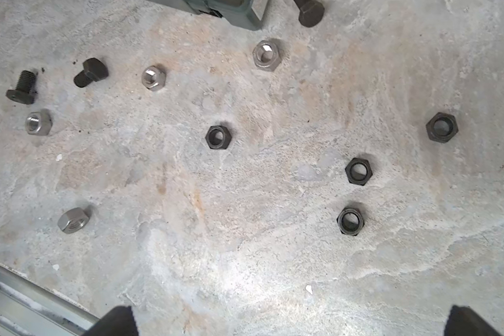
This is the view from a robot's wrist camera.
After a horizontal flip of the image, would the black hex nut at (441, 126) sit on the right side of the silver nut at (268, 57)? no
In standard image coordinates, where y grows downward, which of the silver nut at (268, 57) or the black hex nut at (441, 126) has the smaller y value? the silver nut
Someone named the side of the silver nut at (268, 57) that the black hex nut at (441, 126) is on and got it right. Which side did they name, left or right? right
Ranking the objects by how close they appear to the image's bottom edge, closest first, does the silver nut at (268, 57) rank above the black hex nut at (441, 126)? no
